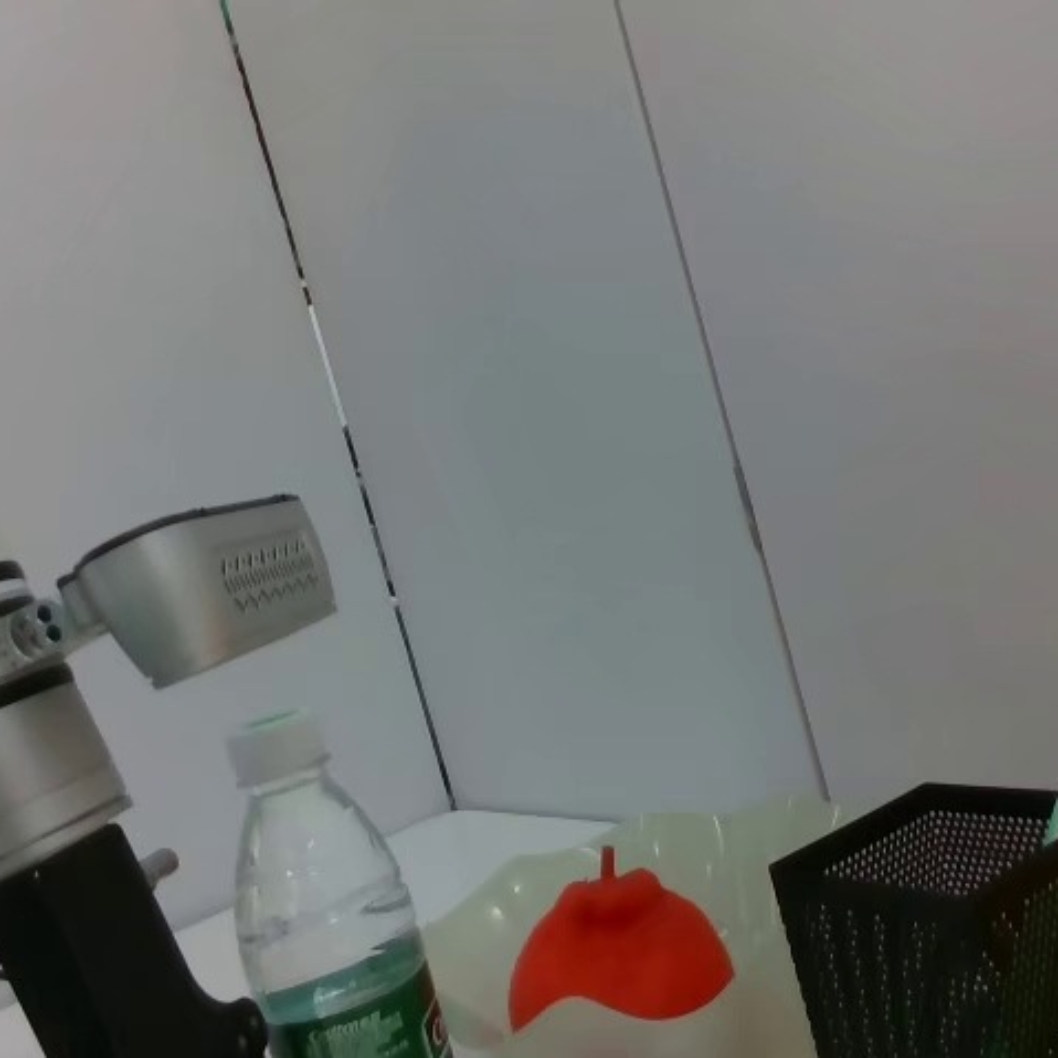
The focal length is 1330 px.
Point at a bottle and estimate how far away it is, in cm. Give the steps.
Position in the image: (325, 917)
Opposite edges: (236, 921), (401, 877)
Size in pixels = √((401 - 236)² + (921 - 877)²) = 171 px
Physical size ≈ 5.6 cm
Depth = focal length · physical size / size in pixels = 1330 · 5.6 / 171 = 43.6 cm
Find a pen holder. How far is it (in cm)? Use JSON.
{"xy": [948, 937], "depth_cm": 33.3}
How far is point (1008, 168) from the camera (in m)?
0.554
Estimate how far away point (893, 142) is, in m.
0.592
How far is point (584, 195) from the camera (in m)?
0.756
